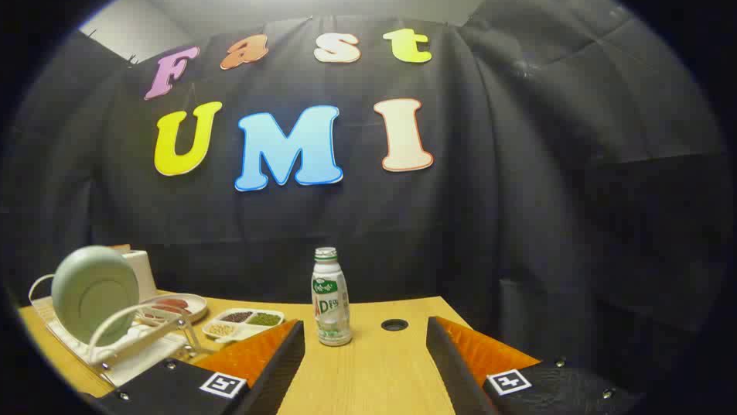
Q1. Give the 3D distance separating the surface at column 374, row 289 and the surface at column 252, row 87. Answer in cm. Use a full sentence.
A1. The real-world distance between the surface at column 374, row 289 and the surface at column 252, row 87 is approximately 89.0 cm.

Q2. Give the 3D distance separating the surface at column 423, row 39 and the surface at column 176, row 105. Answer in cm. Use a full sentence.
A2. The real-world distance between the surface at column 423, row 39 and the surface at column 176, row 105 is approximately 105.2 cm.

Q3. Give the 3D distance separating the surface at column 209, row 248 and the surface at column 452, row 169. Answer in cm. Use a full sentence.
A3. The real-world distance between the surface at column 209, row 248 and the surface at column 452, row 169 is approximately 82.1 cm.

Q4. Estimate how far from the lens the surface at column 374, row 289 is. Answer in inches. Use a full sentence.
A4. From the lens, the surface at column 374, row 289 is about 28.2 in away.

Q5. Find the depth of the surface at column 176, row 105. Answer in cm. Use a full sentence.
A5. The estimated depth of the surface at column 176, row 105 from the camera is 69.5 cm.

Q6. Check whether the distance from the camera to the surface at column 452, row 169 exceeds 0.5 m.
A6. yes

